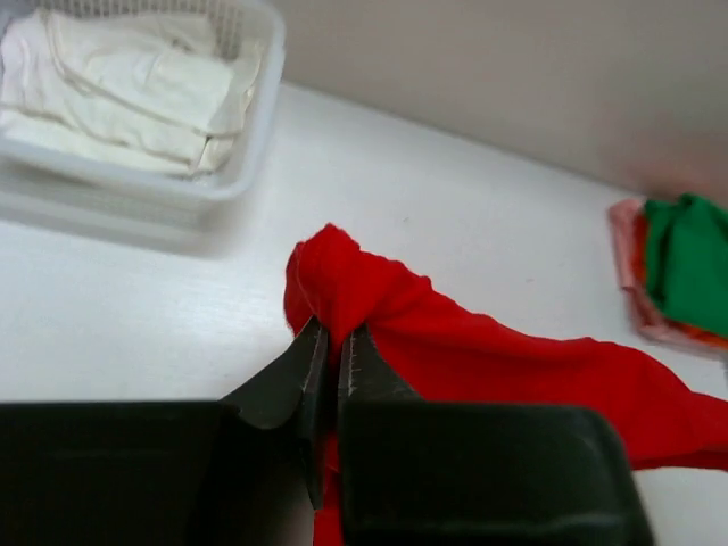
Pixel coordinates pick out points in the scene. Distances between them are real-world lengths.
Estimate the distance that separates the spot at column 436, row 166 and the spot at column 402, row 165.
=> Roughly 5.6 cm
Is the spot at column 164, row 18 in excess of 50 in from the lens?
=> No
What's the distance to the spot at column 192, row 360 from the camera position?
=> Roughly 45.9 cm
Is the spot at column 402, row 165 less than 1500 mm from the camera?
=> Yes
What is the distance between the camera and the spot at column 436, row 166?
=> Roughly 65.3 cm
